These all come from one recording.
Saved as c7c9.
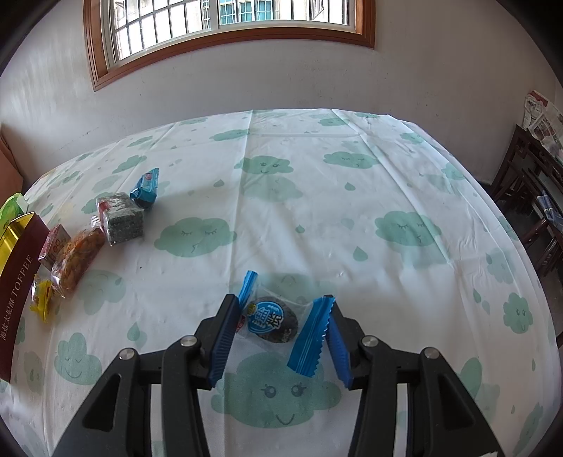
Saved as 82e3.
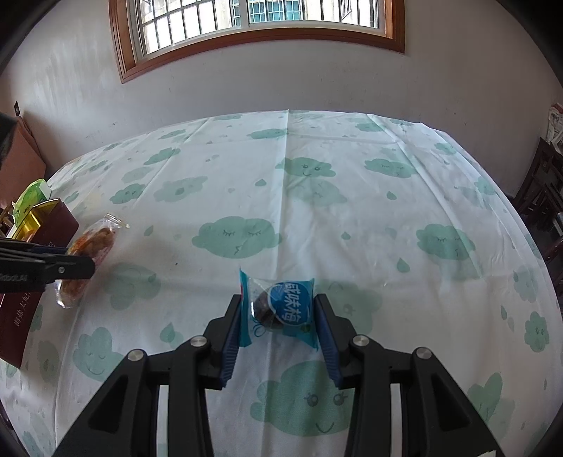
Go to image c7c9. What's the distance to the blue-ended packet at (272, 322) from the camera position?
about 10.7 centimeters

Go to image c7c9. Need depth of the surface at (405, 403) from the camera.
about 8.1 centimeters

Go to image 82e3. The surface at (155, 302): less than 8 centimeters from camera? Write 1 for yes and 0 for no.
0

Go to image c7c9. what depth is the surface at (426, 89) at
about 76.7 centimeters

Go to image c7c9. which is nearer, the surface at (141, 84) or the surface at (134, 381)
the surface at (134, 381)

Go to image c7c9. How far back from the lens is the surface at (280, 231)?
about 17.0 centimeters

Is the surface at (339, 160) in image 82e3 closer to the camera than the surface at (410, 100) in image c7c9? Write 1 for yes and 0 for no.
1

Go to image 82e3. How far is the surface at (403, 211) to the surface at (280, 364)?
about 16.9 centimeters

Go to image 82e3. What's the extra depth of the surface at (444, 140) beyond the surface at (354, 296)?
about 17.3 centimeters

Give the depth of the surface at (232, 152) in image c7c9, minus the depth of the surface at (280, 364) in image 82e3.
15.7 centimeters

